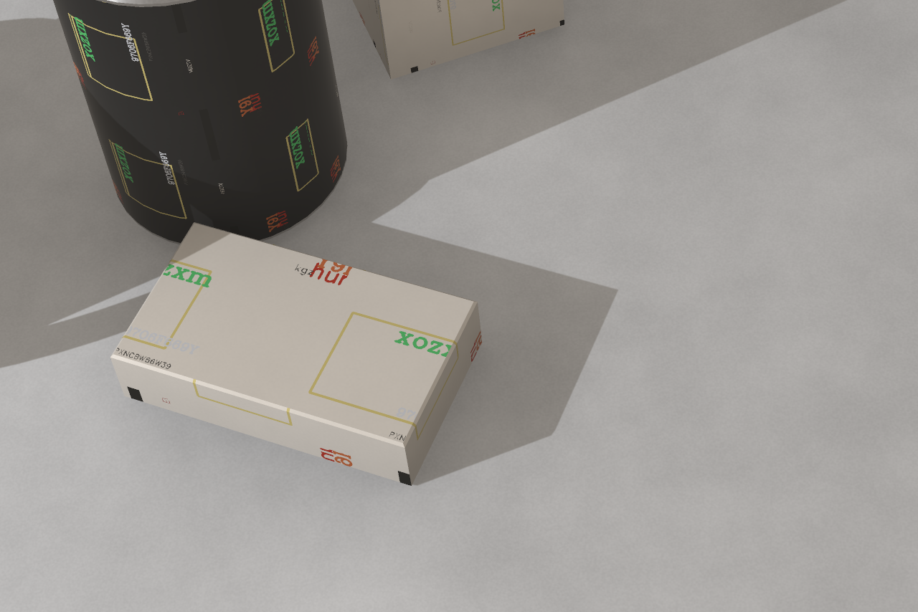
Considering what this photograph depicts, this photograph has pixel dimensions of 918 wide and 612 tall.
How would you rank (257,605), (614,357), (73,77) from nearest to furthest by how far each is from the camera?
(257,605) < (614,357) < (73,77)

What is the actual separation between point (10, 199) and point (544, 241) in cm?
17.0

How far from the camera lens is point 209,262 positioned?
0.570 meters

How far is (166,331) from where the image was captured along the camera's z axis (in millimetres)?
556

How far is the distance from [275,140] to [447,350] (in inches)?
3.20

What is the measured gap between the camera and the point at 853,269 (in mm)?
577

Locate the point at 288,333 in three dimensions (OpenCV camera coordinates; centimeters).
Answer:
(-4.8, 0.8, 55.3)

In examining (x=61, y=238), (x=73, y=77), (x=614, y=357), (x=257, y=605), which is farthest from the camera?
(x=73, y=77)

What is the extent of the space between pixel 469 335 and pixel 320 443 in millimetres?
52

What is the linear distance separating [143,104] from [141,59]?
0.019m

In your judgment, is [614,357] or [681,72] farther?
[681,72]

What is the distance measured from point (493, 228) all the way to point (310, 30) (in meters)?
0.086

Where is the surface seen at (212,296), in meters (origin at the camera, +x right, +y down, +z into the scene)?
(-0.070, -0.003, 0.563)

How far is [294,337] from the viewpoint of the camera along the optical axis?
0.552m

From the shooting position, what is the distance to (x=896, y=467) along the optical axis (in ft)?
1.757

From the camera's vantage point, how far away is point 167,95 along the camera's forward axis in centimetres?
54.2

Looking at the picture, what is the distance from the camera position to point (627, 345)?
567 mm

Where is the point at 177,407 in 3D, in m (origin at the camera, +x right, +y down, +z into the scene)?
(-0.080, 0.029, 0.561)

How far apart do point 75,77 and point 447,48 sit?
124 millimetres

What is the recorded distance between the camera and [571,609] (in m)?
0.517

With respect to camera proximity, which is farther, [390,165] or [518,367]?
[390,165]

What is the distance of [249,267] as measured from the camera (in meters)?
0.568
